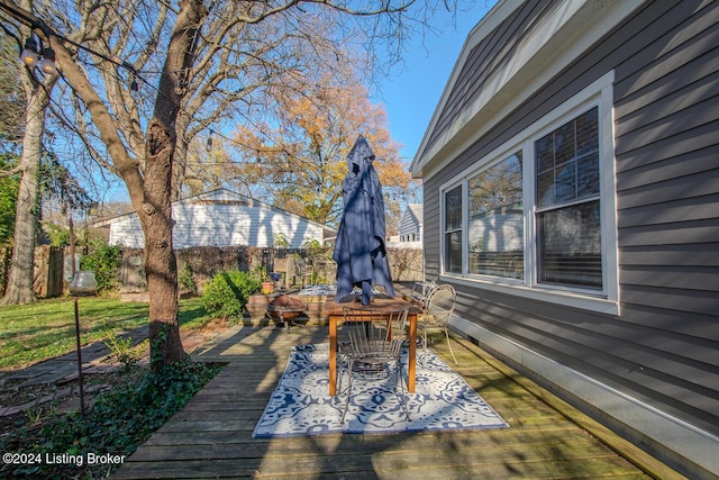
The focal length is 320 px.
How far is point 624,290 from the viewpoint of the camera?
2170 millimetres

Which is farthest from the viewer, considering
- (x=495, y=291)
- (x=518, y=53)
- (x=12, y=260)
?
(x=12, y=260)

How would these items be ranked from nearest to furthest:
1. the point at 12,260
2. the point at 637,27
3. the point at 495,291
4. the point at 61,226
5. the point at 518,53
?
1. the point at 637,27
2. the point at 518,53
3. the point at 495,291
4. the point at 12,260
5. the point at 61,226

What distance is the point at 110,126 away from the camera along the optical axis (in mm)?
3191

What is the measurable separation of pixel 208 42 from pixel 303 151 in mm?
14214

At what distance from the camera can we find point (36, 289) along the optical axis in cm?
957

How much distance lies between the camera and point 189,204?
44.0ft

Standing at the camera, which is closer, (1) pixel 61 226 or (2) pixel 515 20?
(2) pixel 515 20

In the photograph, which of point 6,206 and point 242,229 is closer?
point 6,206

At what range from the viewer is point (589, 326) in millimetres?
2459

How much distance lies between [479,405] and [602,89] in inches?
103

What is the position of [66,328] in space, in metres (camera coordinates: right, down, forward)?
(-5.28, 1.60, 5.71)

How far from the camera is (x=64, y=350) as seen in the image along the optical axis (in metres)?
4.55

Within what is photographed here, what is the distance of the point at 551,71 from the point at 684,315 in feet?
7.60

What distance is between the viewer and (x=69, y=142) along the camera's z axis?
468 centimetres

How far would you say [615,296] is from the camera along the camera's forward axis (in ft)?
7.30

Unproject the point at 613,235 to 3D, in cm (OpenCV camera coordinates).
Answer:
(181, -3, 225)

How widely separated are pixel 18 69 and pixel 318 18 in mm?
5090

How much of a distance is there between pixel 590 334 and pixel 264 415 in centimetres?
259

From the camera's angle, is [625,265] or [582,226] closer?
[625,265]

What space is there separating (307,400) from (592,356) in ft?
7.52

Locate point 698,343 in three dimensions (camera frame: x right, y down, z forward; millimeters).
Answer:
(1846, 563, 1725)

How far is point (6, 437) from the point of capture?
2352 mm
